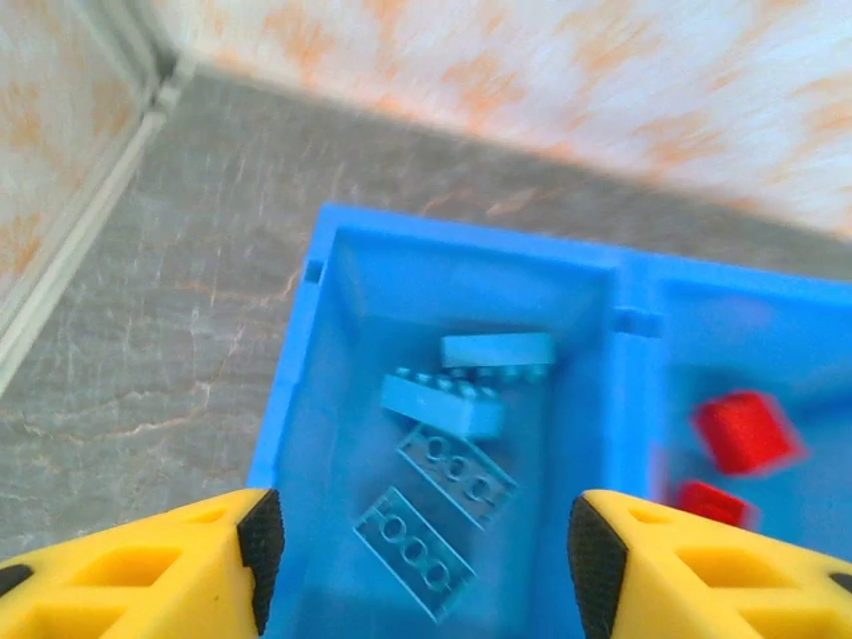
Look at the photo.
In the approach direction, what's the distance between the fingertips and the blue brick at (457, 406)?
Around 17.0 centimetres to go.
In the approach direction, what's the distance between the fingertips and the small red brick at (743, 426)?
Around 17.2 centimetres to go.
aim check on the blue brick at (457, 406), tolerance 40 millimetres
No
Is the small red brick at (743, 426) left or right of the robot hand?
The answer is right.
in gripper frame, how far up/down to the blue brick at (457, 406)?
The up/down move of the end effector in its own frame that lines it up with the blue brick at (457, 406) is 9.6 centimetres down.
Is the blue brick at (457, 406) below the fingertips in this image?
No.
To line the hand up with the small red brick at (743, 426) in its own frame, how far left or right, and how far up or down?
It's 17.9 centimetres to the right and 11.0 centimetres down.
